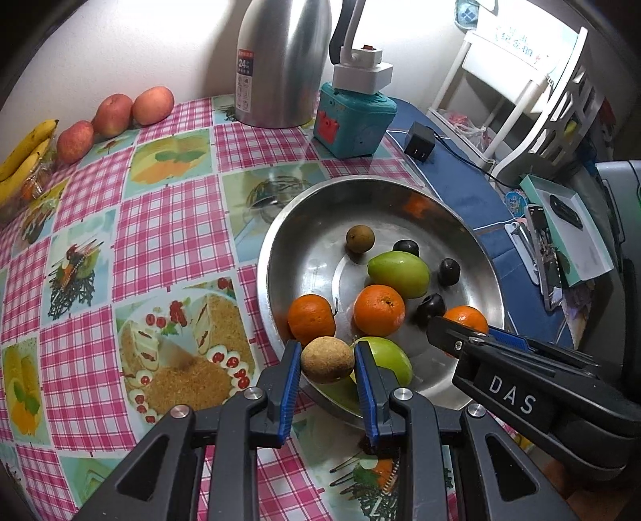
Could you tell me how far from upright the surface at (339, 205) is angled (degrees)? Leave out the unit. 39
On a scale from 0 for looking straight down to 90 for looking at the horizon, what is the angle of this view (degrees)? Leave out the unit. 32
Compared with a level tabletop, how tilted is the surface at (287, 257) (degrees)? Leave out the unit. 52
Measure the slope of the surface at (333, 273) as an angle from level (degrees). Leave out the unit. 3
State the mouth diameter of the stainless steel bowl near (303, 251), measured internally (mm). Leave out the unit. 211
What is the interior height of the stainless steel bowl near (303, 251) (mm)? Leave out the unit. 32
